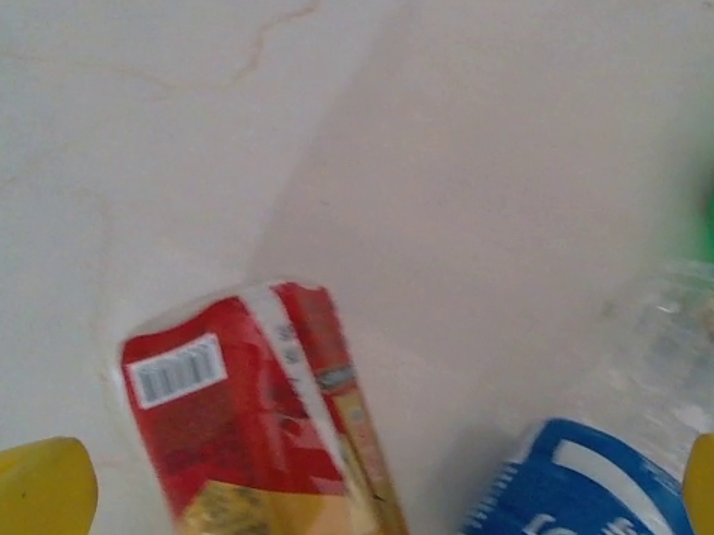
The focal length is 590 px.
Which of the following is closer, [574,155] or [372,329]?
[372,329]

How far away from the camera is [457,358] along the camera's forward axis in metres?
0.221

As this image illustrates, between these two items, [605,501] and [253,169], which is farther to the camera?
[253,169]

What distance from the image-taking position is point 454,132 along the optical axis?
0.822ft

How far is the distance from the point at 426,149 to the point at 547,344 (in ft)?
0.306

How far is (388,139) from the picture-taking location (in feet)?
0.802

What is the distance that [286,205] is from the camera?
0.228 meters

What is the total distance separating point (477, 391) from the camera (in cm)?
21.9

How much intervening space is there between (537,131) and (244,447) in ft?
0.617

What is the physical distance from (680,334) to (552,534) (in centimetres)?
7.4

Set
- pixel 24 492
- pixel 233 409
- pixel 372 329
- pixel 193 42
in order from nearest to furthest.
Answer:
pixel 24 492, pixel 233 409, pixel 372 329, pixel 193 42

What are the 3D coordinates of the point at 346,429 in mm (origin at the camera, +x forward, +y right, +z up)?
(153, -3, -41)

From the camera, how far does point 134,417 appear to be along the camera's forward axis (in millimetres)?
152

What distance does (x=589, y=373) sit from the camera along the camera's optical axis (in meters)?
0.189

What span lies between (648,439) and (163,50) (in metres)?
0.224

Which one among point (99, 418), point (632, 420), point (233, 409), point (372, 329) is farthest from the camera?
point (372, 329)

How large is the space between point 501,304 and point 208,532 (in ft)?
0.446

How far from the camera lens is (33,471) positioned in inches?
3.27

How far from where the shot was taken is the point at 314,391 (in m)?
0.150

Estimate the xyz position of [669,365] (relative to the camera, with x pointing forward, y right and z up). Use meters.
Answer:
(0.176, 0.095, -0.030)

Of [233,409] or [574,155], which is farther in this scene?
[574,155]

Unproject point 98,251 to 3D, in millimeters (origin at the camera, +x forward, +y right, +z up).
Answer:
(211, -91, 6)

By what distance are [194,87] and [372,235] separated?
9.3 centimetres
